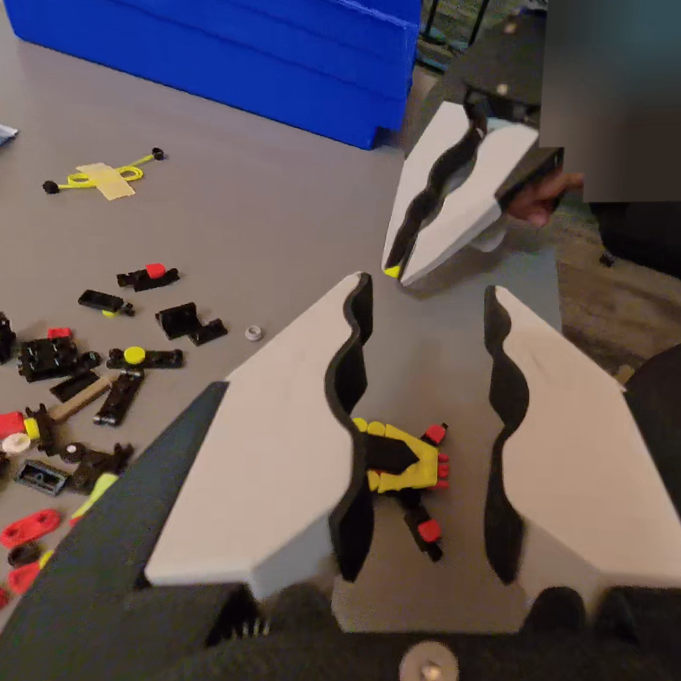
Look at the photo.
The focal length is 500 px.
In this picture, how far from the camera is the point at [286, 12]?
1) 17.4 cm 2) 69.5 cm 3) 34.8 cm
3

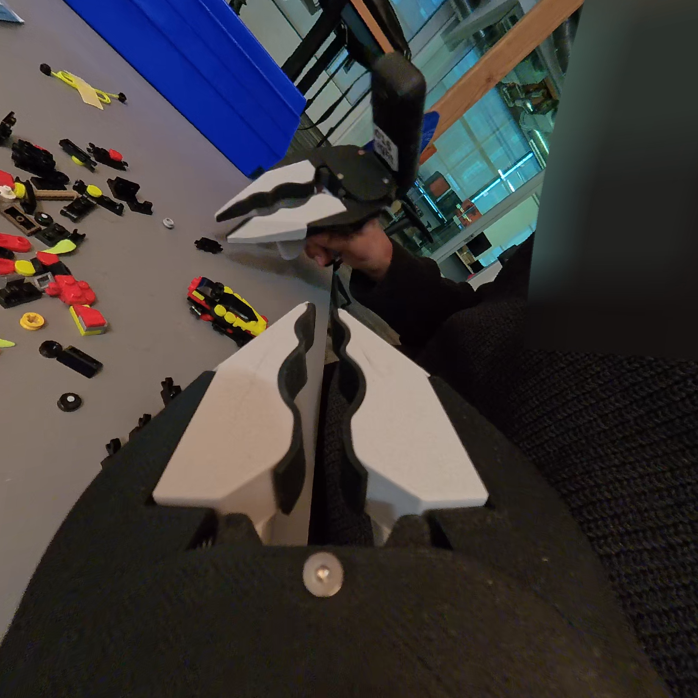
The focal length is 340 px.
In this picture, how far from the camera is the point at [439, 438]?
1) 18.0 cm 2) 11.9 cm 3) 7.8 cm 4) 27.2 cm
3

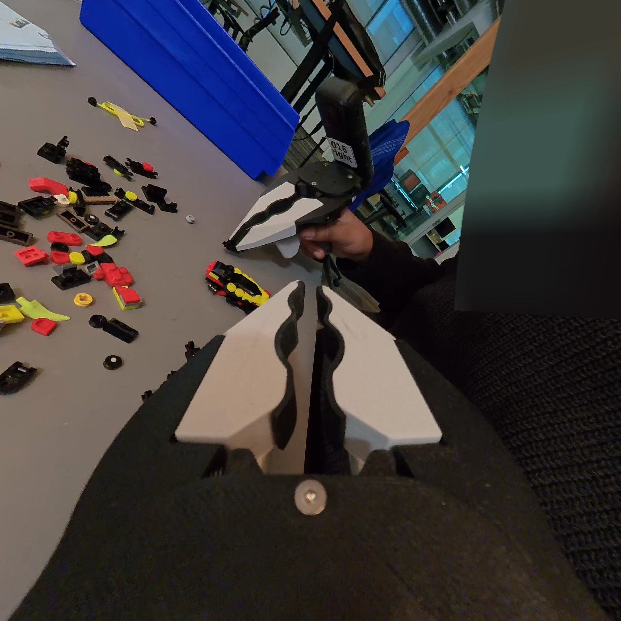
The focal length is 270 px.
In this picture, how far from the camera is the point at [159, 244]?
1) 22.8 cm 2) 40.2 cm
1

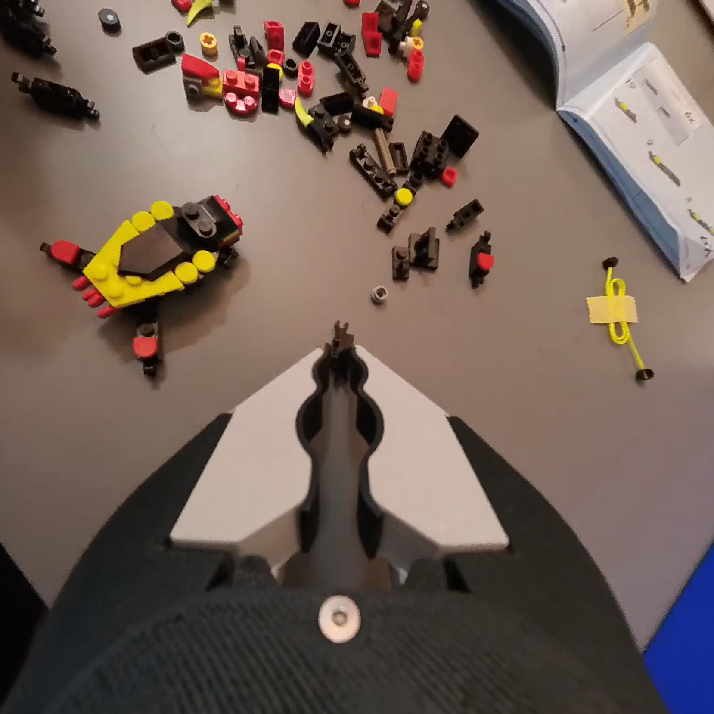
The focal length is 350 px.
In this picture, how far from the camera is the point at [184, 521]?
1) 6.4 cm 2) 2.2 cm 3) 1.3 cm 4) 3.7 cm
1

